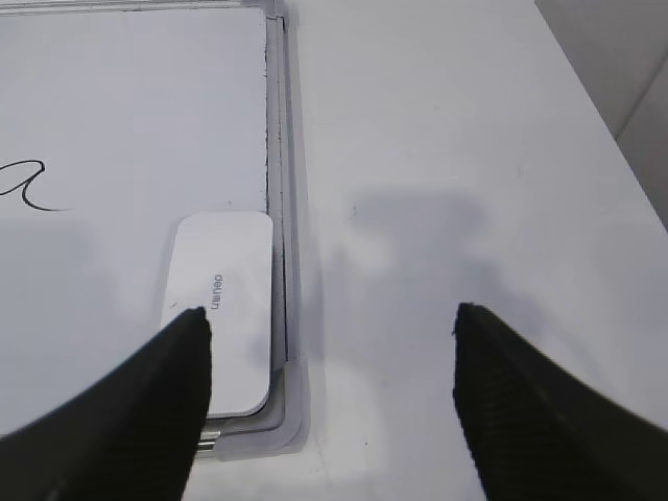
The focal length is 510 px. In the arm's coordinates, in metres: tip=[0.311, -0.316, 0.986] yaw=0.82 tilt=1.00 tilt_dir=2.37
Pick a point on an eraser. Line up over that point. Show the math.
Eraser: at (221, 307)
Going straight down, the gripper lands at: (316, 467)
Offset right in the picture ≈ -0.054 m
Offset up in the picture ≈ 0.077 m
Picture right, in the arm's axes = (cos(yaw), sin(yaw)) = (cos(0.82), sin(0.82)) = (0.682, 0.731)
Picture up, in the arm's axes = (-sin(yaw), cos(yaw)) = (-0.731, 0.682)
Move = offset right × picture right + offset up × picture up = -0.054 × (0.682, 0.731) + 0.077 × (-0.731, 0.682) = (-0.093, 0.013) m
Target = tip + move = (0.311, -0.316) + (-0.093, 0.013) = (0.218, -0.303) m
Distance to move = √((-0.093)² + 0.013²) = 0.094 m
Lined up to begin with (within 0.02 m)? 0.094 ≥ 0.02, so no
